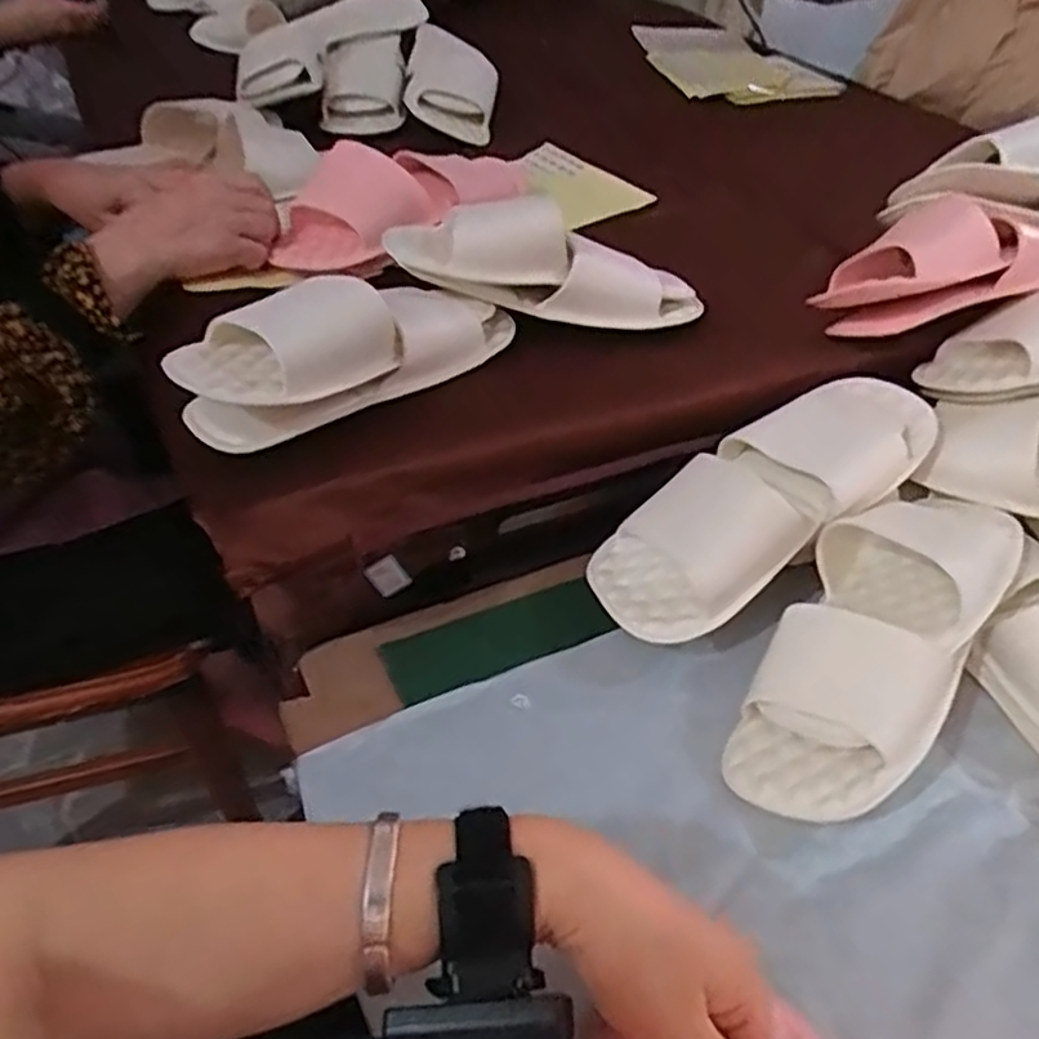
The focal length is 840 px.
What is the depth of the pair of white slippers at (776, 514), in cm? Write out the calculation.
Opposite edges: (610, 617), (905, 390)
True span parallel to the image plane ~ 24.4 cm
Span in the image = sqrt((905 - 610)**2 + (617 - 390)**2) = 372 px
Depth = focal length * true span / span in the image = 840 * 24.4 / 372 = 55.1 cm
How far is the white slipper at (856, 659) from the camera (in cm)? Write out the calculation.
Opposite edges: (949, 499), (790, 818)
True span parallel to the image plane ~ 21.3 cm
Span in the image = sqrt((949 - 790)**2 + (818 - 499)**2) = 356 px
Depth = focal length * true span / span in the image = 840 * 21.3 / 356 = 50.3 cm
